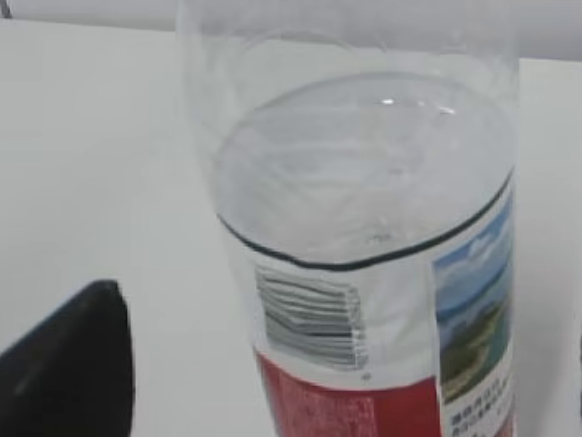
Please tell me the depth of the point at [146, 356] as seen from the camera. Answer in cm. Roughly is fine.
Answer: 31 centimetres
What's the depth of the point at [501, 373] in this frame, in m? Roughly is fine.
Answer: 0.18 metres
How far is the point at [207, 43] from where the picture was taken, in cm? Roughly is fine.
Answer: 50 centimetres
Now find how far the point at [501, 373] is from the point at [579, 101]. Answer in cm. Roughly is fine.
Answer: 25 centimetres
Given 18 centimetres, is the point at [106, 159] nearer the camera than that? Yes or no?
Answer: no
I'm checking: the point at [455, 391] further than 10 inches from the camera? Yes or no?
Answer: no
